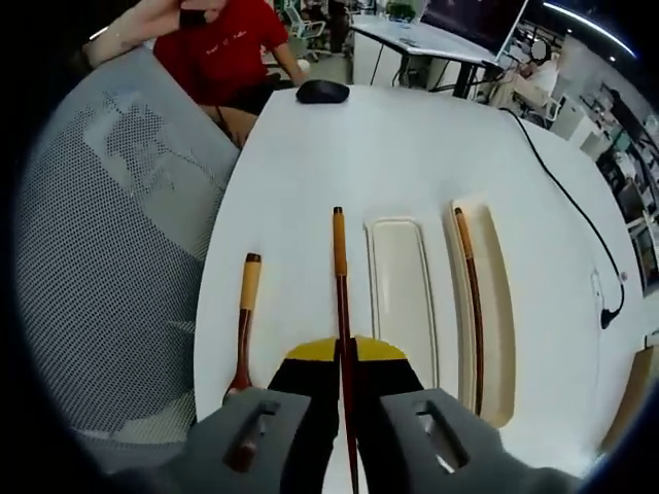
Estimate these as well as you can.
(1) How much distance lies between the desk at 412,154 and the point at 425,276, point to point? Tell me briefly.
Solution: From the desk at 412,154 to the point at 425,276 it is 16.9 centimetres.
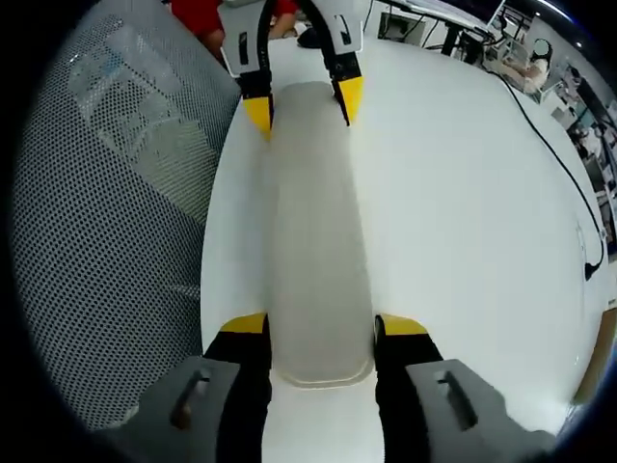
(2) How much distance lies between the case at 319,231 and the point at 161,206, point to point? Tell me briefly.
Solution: From the case at 319,231 to the point at 161,206 it is 13.1 centimetres.
